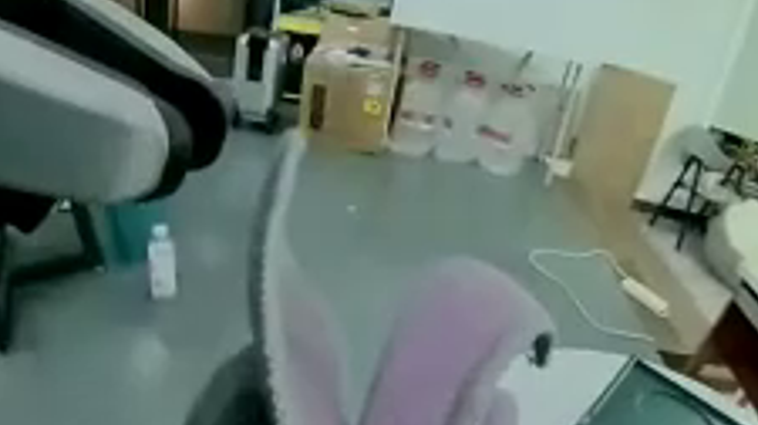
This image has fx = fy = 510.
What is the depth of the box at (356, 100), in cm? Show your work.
Real size ≈ 45.9 cm
Opposite edges: (305, 92), (388, 106)
Size in the image = √((388 − 305)² + (106 − 92)²) = 84 px
Depth = focal length × real size / size in the image = 510 × 45.9 / 84 = 278.7 cm
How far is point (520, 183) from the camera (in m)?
2.879
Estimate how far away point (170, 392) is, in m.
1.241
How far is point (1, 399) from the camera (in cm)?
109.8
